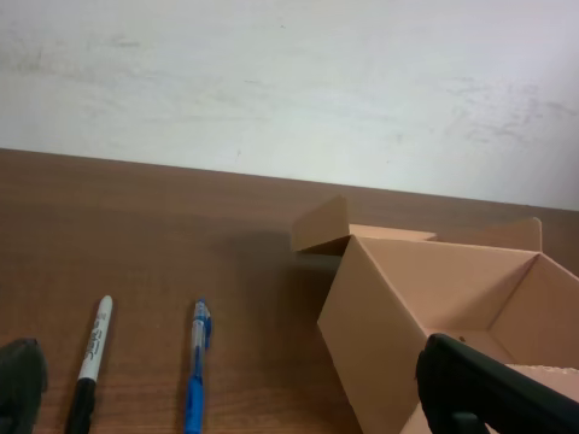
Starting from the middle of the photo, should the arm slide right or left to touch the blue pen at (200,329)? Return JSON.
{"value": "left"}

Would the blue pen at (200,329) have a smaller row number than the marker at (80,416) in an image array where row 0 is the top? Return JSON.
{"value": "yes"}

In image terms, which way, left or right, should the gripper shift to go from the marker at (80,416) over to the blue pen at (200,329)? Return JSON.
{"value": "right"}

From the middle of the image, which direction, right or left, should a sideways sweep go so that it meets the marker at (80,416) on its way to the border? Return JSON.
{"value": "left"}

